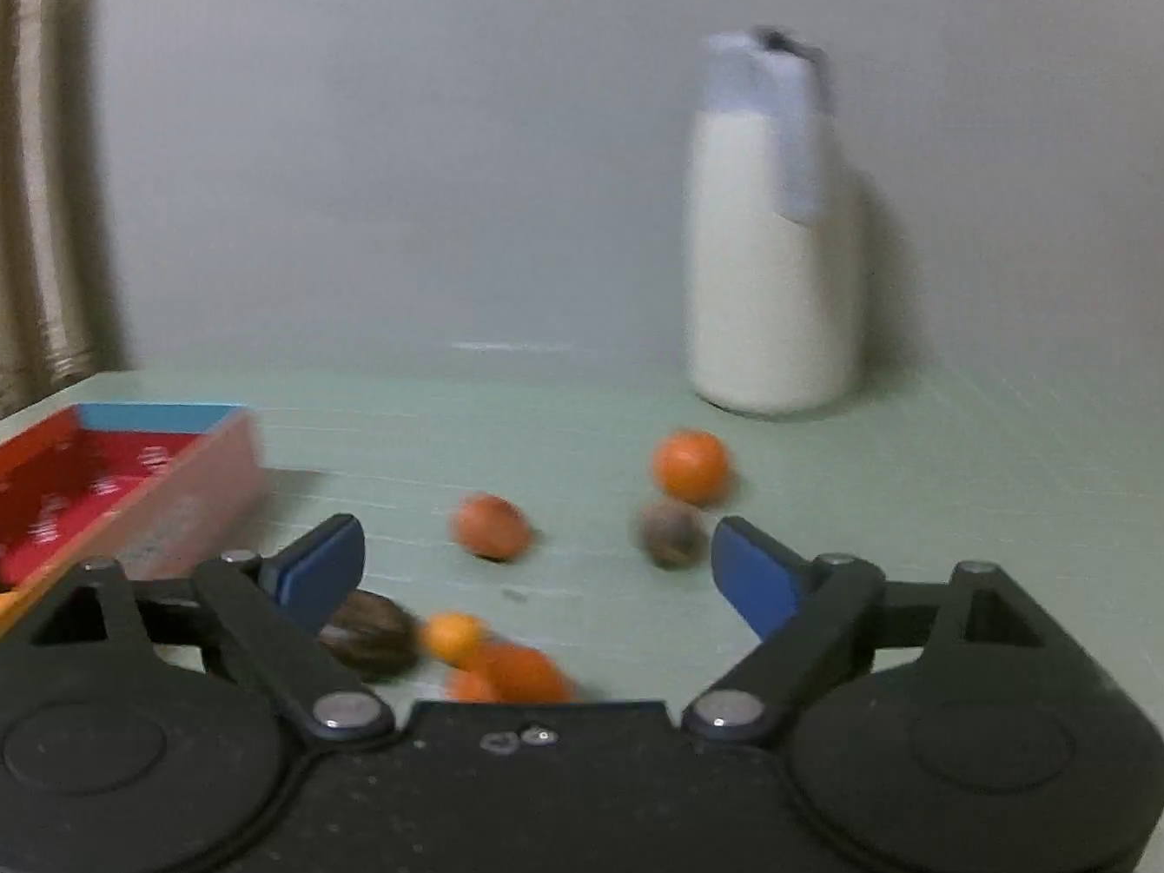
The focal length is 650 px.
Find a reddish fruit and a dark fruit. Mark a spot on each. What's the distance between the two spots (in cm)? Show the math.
Reddish fruit: at (688, 461), depth ≈ 32.0 cm
Dark fruit: at (669, 532), depth ≈ 27.2 cm
Gap across the image ≈ 3.1 cm
Depth gap = 32.0 − 27.2 = 4.8 cm
Straight-line distance = √(gap across the image² + depth gap²) = √(3.1² + 4.8²) = 5.7 cm
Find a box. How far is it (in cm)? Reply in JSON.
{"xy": [148, 488], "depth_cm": 26.3}
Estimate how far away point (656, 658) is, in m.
0.226
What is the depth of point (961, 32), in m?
0.418
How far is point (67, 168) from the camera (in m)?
0.665
